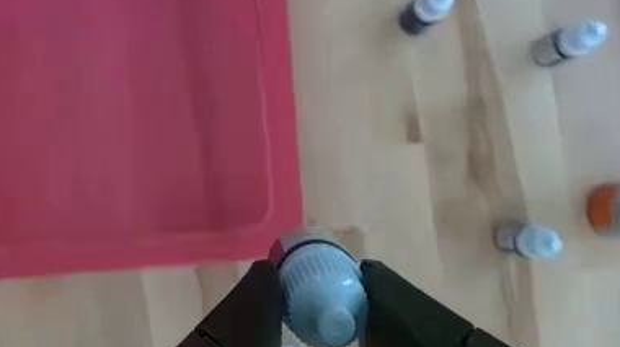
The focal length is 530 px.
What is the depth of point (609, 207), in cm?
31.6
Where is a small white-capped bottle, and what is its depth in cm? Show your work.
Location: (568, 43)
Opposite edges: (532, 56), (607, 30)
Size in the image = √((607 - 532)² + (56 - 30)²) = 79 px
Actual size ≈ 4.4 cm
Distance from the camera = focal length × actual size / size in the image = 530 × 4.4 / 79 = 29.5 cm
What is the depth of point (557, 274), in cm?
33.3
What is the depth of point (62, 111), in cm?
29.9
